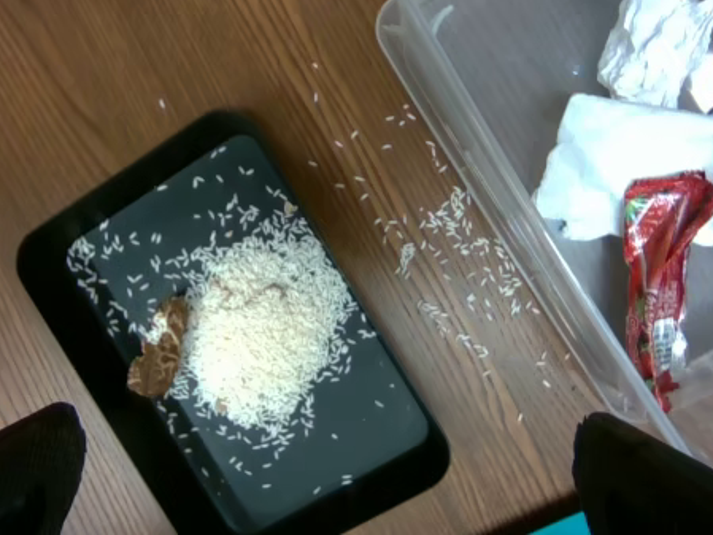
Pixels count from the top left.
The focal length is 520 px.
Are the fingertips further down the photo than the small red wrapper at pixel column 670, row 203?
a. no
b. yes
b

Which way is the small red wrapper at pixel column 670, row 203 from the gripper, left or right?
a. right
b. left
a

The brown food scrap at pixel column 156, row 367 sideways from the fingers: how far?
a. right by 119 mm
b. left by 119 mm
b

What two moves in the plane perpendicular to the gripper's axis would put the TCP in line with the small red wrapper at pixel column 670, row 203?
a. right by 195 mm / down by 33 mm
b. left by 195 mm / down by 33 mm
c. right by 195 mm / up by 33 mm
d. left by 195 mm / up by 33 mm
a

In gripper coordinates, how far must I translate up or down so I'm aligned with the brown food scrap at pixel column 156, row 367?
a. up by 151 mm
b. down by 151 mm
b

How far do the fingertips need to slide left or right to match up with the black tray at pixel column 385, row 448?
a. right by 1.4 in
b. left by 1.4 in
a

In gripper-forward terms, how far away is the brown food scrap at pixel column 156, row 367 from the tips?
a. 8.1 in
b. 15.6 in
a

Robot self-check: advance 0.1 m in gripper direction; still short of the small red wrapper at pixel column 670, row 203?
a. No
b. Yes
b

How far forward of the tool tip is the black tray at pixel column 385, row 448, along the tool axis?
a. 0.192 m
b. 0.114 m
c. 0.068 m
a

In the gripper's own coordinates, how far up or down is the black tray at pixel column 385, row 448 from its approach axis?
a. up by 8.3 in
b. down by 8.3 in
b

